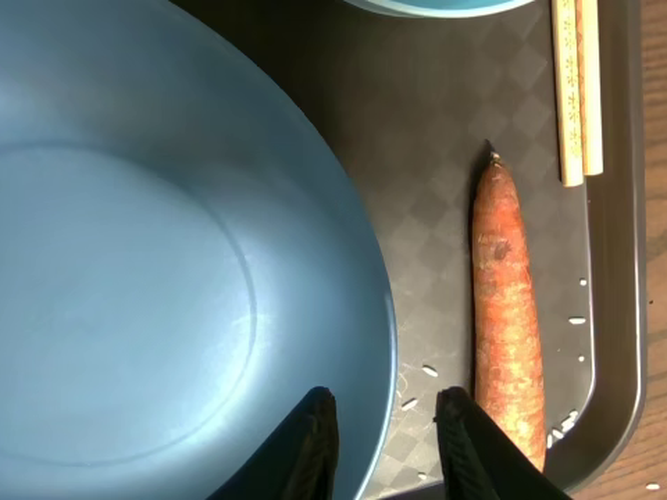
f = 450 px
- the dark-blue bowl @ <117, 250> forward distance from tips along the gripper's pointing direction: 6.3 cm
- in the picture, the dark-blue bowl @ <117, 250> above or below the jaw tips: above
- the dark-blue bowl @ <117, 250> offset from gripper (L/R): left 8.8 cm
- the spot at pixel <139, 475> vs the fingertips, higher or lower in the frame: lower
